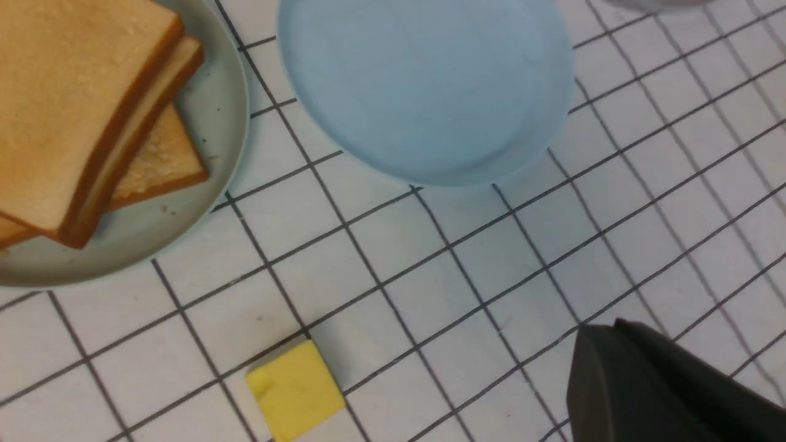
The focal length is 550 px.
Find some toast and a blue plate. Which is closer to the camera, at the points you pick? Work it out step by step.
Toast: at (67, 104), depth ≈ 23.9 cm
Blue plate: at (424, 86), depth ≈ 34.8 cm
Depths: 23.9 < 34.8
Closer: toast
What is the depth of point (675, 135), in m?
0.391
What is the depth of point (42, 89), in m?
0.238
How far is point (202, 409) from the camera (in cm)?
27.4
